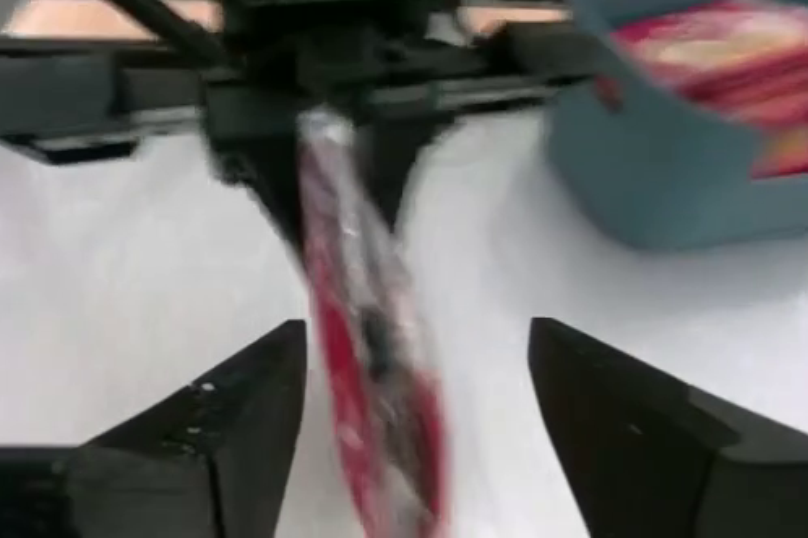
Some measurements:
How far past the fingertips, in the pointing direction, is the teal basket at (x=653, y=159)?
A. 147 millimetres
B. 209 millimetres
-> B.
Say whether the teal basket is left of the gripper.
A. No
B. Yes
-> A.
